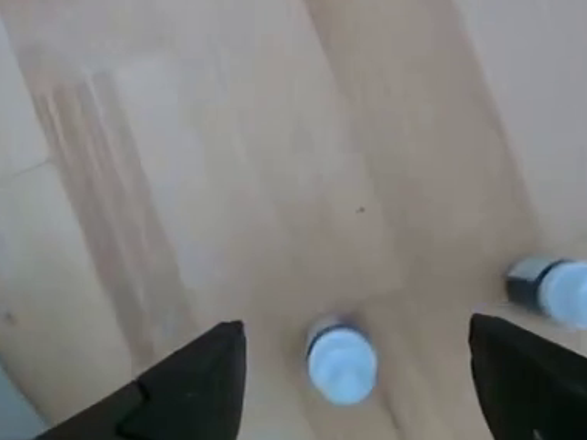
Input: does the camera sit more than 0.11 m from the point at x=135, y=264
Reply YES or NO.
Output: YES
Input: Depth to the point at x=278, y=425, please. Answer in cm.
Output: Close to 15.9 cm.
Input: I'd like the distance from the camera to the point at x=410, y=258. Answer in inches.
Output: It's 6.3 in away.
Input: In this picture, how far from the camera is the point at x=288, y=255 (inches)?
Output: Close to 6.3 in.
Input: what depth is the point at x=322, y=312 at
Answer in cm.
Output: Its depth is about 15.9 cm.
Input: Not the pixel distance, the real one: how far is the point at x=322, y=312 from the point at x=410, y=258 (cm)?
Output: Best guess: 3.3 cm.
